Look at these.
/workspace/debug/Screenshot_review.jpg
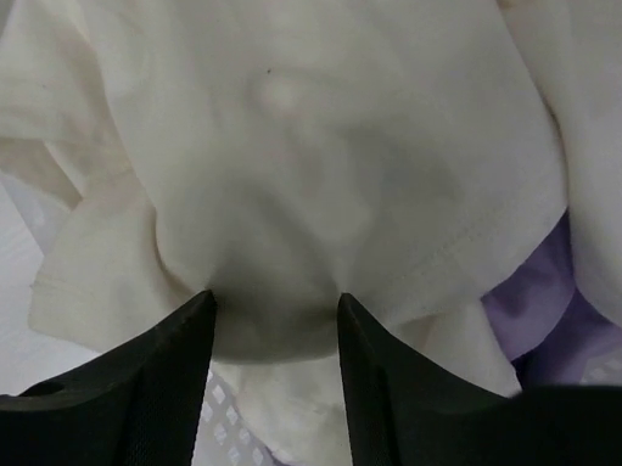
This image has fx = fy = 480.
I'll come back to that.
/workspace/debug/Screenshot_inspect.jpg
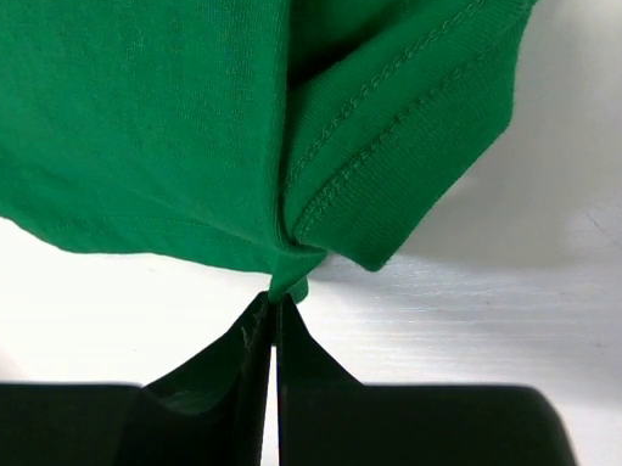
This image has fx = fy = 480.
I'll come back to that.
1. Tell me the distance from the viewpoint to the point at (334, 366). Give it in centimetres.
Roughly 9.0 centimeters.
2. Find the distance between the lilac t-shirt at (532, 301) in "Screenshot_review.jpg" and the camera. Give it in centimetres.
It's 18.5 centimeters away.
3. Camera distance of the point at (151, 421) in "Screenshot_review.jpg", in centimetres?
Roughly 8.7 centimeters.
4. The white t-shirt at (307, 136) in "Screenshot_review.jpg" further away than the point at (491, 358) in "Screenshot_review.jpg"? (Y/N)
N
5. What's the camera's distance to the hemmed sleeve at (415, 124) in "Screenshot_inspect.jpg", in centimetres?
I'd say 8.8 centimeters.
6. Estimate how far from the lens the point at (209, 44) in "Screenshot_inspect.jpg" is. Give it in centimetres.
Roughly 9.1 centimeters from the viewpoint.
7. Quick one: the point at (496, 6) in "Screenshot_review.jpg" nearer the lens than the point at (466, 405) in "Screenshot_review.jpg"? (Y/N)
N
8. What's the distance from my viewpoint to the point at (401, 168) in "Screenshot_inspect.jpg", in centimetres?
Somewhere near 9.0 centimeters.
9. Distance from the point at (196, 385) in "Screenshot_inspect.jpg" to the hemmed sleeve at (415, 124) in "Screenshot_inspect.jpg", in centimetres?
Around 6.0 centimeters, point to point.
